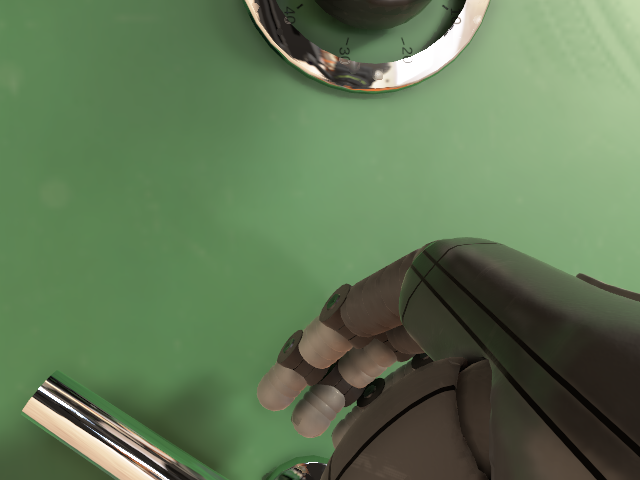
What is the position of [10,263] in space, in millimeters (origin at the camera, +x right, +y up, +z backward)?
(-109, -8, -193)

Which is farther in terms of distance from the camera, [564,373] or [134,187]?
[134,187]

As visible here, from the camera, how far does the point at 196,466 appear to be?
0.535 feet

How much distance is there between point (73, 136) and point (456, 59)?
14.6cm

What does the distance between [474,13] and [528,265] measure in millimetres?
148

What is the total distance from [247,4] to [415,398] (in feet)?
0.540

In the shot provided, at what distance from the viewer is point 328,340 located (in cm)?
15.0

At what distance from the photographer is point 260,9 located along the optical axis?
0.196 m

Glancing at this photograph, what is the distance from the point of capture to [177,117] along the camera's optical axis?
0.198 m

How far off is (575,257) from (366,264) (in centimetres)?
8.9

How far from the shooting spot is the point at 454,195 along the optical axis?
217 millimetres

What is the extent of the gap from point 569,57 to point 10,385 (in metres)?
0.247

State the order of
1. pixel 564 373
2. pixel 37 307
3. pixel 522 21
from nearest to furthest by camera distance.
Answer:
pixel 564 373 < pixel 37 307 < pixel 522 21

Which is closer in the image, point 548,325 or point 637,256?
point 548,325

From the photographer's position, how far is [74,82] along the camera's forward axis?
19.2 cm

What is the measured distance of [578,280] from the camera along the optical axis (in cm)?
8.7

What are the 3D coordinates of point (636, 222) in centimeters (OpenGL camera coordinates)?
(13.3, 0.7, -23.0)

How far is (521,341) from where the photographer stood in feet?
0.234

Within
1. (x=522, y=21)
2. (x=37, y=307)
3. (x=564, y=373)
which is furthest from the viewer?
(x=522, y=21)

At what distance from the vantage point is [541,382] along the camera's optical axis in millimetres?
64

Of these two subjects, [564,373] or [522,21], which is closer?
[564,373]

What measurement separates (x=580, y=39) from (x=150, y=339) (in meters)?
0.205

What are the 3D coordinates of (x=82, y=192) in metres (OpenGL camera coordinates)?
(-0.085, 0.017, -0.195)
